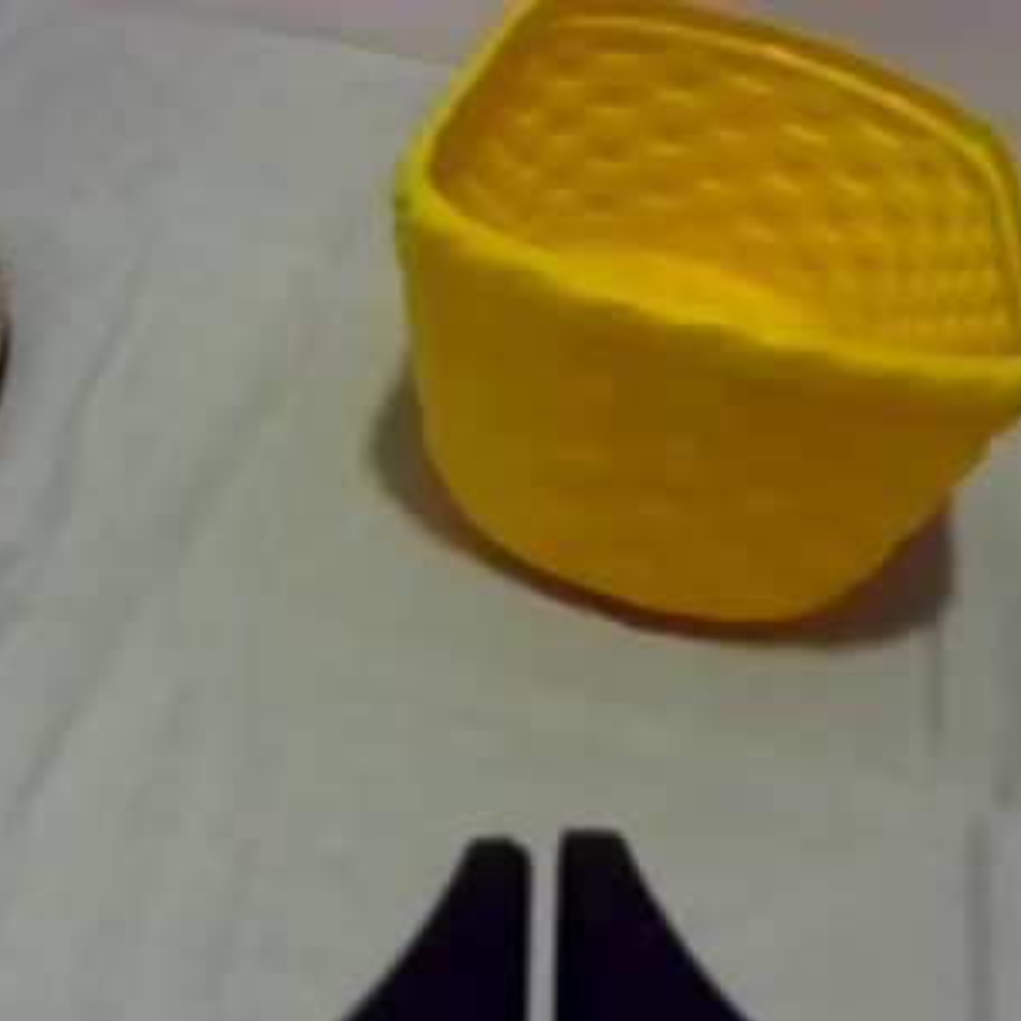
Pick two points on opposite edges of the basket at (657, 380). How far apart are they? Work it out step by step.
Real span ~ 16.1 cm
Opposite edges: (395, 196), (997, 430)
Span in pixels = sqrt((997 - 395)**2 + (430 - 196)**2) = 646 px
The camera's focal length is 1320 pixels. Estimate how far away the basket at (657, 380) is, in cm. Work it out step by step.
Depth = focal length * real span / span in pixels = 1320 * 16.1 / 646 = 32.9 cm
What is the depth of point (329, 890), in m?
0.30
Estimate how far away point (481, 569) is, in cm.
37.5
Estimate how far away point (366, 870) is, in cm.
30.3
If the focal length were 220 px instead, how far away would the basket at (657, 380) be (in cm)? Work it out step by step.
Depth = focal length * real span / span in pixels = 220 * 16.1 / 646 = 5.5 cm
